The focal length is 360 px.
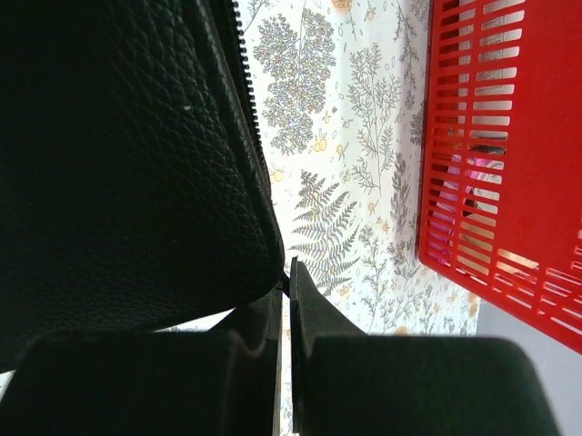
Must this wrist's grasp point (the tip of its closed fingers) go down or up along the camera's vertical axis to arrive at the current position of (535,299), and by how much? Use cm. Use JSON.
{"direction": "down", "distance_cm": 6.0}

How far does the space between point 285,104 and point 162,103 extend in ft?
0.927

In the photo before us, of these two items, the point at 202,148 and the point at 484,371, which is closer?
the point at 484,371

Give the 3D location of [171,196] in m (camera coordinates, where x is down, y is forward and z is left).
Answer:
(-0.005, 0.071, 0.024)

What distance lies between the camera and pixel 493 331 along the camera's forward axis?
0.685 metres

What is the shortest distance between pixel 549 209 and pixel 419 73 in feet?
0.678

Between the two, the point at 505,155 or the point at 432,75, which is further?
the point at 432,75

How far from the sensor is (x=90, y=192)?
0.068m

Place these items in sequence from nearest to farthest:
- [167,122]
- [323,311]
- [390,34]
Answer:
[167,122] → [323,311] → [390,34]

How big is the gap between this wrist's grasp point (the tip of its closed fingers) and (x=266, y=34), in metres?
0.235

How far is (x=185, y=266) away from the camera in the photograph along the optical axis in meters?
0.082

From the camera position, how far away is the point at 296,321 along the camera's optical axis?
0.086 meters

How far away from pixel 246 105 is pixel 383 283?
44.0 centimetres

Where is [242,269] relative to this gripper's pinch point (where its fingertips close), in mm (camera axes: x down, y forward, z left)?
(-8, -65, 10)

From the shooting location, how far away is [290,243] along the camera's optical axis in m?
0.370

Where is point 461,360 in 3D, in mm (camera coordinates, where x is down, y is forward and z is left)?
(13, 33, -16)

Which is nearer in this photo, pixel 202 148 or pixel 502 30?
pixel 202 148

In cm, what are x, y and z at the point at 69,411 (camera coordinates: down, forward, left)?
(1.6, 3.0, 1.9)

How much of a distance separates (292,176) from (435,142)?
19.9cm

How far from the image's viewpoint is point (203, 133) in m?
0.064

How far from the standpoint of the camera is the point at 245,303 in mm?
93

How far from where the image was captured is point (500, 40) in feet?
1.115

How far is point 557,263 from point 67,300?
15.65 inches

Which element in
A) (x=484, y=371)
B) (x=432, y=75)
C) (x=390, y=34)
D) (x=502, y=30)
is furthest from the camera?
(x=432, y=75)

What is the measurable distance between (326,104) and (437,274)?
34.1cm

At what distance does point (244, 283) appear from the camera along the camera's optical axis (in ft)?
0.288

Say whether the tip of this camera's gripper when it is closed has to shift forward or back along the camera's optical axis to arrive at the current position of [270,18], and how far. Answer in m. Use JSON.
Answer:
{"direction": "forward", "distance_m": 0.150}
